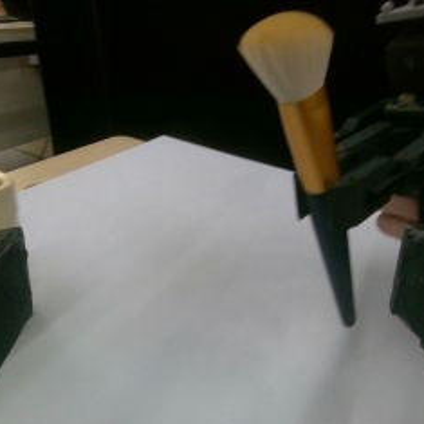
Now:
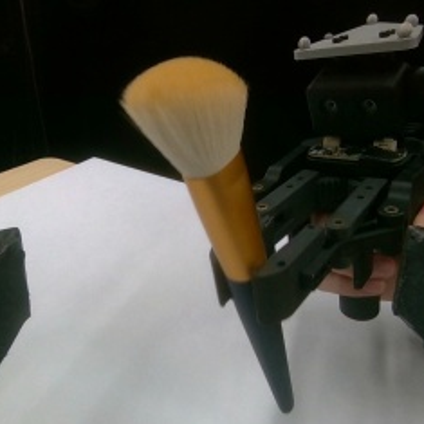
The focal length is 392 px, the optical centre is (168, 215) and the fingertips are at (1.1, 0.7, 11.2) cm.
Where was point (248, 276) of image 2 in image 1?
[323, 189]
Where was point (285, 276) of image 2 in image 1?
[354, 190]
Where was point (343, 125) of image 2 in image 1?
[419, 80]
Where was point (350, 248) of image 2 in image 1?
[414, 177]
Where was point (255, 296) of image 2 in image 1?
[328, 207]
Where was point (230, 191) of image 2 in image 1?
[314, 116]
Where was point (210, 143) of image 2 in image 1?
[302, 72]
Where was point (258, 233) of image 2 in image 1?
[334, 159]
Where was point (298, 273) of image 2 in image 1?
[366, 189]
